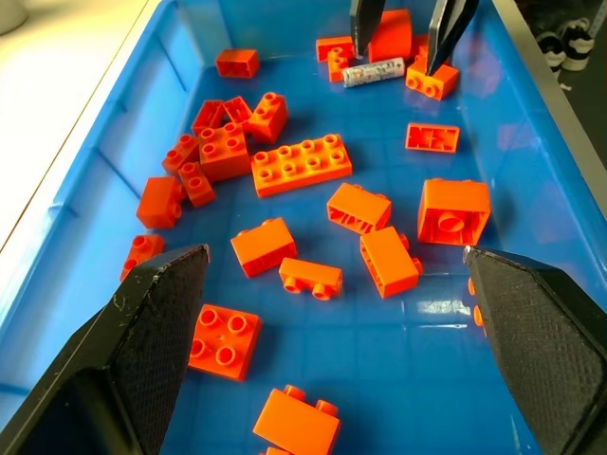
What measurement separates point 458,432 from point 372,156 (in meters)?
0.16

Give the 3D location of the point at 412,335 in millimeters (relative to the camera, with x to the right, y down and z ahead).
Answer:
(51, 49, 175)

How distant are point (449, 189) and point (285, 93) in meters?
0.16

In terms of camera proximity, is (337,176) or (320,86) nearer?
(337,176)

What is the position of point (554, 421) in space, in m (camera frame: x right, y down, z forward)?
(0.043, 0.033, 0.063)

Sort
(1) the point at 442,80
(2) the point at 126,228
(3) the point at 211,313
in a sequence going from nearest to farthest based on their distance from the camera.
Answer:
(3) the point at 211,313 < (2) the point at 126,228 < (1) the point at 442,80

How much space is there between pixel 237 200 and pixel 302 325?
90 mm

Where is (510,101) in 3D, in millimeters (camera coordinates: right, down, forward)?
(103, -64, 183)

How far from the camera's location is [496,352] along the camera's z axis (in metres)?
0.08

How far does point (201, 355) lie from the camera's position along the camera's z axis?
169 mm

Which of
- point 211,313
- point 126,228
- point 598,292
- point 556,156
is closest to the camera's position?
point 598,292

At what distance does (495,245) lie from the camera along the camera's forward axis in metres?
0.19

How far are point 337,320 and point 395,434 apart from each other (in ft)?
0.18

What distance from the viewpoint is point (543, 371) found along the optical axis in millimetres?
66

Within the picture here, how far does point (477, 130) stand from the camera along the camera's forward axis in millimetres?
224

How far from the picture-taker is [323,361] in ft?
0.57

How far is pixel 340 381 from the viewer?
0.17m

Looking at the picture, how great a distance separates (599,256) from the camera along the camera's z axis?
12.5 centimetres

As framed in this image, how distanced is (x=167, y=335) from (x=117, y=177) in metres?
0.16

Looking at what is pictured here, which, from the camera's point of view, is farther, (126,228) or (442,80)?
(442,80)

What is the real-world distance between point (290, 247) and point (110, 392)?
0.467 feet

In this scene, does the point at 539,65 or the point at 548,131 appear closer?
the point at 548,131

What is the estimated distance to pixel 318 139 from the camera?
238 mm
